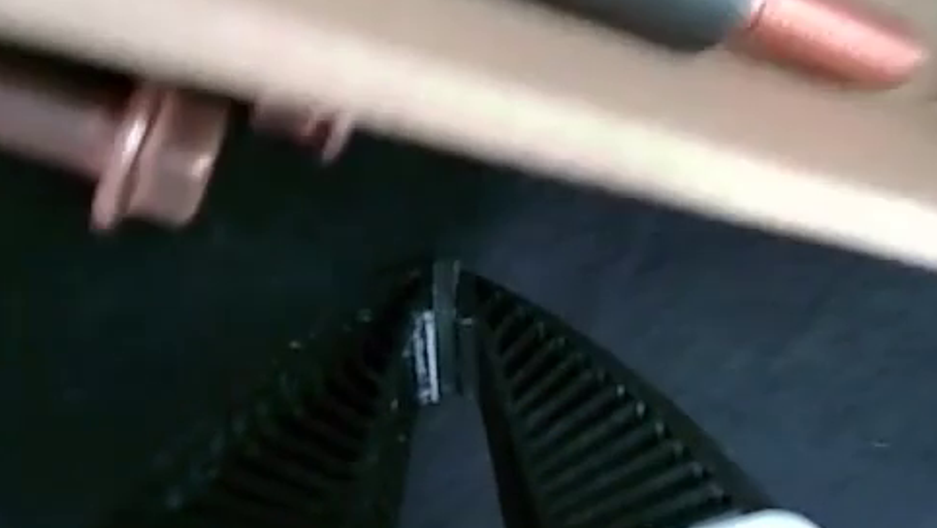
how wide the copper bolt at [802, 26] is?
1.2 cm
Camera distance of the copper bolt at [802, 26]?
12.9 cm
